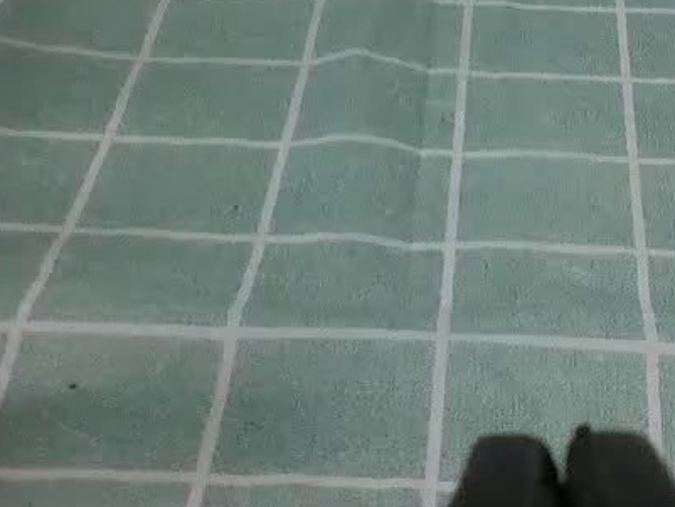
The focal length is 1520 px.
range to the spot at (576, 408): 337 millimetres.
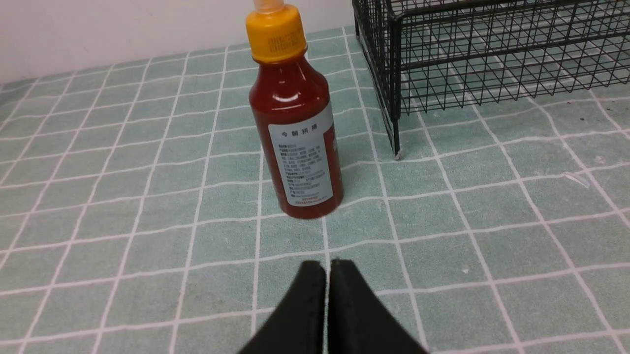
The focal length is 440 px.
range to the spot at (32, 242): 341 millimetres.
